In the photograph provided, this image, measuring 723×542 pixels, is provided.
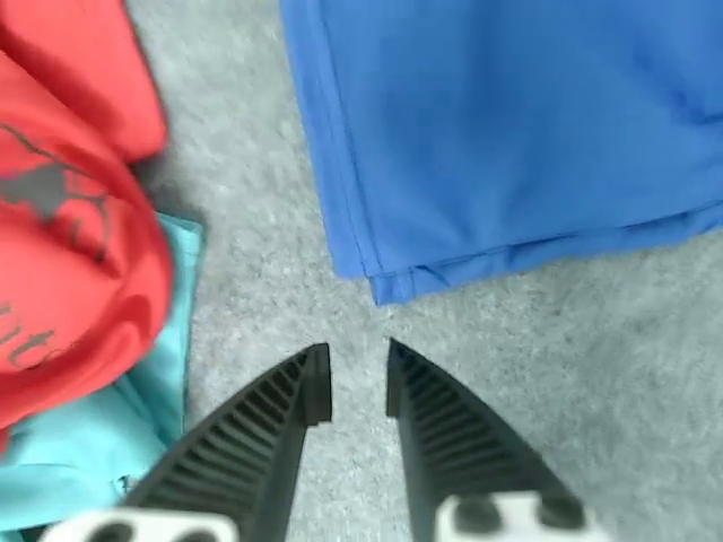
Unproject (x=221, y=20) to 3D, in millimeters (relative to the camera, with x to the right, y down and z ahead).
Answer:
(-48, -91, 191)

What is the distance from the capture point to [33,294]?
0.519 feet

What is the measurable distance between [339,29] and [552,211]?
103 millimetres

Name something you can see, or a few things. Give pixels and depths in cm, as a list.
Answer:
- red shirt (67, 192): 16.7 cm
- blue shirt (510, 123): 18.8 cm

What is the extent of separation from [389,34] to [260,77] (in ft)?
0.166

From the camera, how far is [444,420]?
3.93 inches

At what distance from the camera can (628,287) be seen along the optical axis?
21.3 centimetres

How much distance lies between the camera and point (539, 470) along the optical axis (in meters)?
0.085

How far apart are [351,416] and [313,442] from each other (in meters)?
0.023

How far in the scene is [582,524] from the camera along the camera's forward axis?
7.4cm

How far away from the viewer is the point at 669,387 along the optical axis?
0.231 m

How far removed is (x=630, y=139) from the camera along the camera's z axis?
188 mm

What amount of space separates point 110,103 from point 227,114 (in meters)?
0.042

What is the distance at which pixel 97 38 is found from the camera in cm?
18.7

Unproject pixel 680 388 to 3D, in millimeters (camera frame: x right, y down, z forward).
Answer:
(148, 55, 232)
